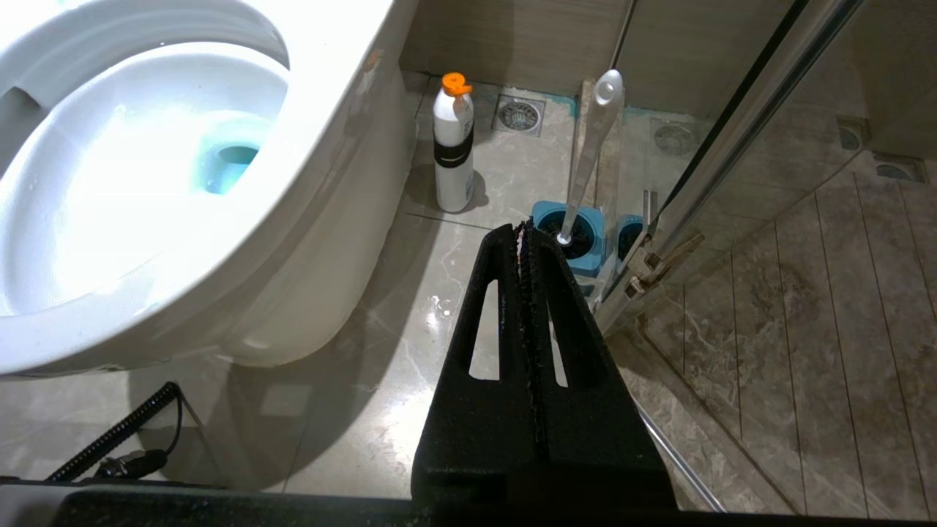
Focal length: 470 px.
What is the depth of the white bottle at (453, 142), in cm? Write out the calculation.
Real span ≈ 5.6 cm
Opposite edges: (434, 142), (472, 142)
Apparent span = 472 - 434 = 38 px
Depth = focal length × real span / apparent span = 470 × 5.6 / 38 = 69.3 cm
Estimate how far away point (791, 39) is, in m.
0.248
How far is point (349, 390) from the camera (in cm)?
69.7
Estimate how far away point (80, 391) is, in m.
0.720
